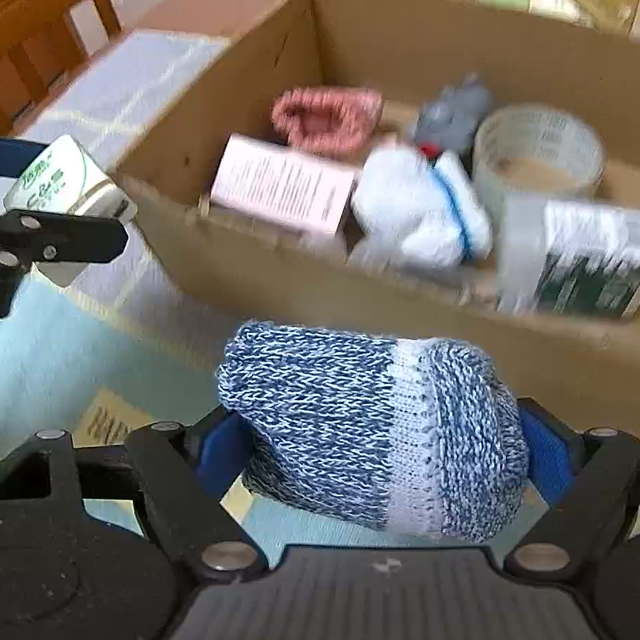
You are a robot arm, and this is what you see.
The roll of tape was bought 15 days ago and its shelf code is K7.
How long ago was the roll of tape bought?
15 days ago

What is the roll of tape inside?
The cardboard box

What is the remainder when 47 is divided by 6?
5

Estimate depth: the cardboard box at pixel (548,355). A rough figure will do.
Around 190 mm.

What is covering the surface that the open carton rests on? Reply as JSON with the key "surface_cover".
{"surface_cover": "patterned tablecloth"}

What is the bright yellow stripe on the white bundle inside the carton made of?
The stripe on the white bundle is blue, not yellow, and its material isn't clear.

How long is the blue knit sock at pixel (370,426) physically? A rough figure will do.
Around 64 mm.

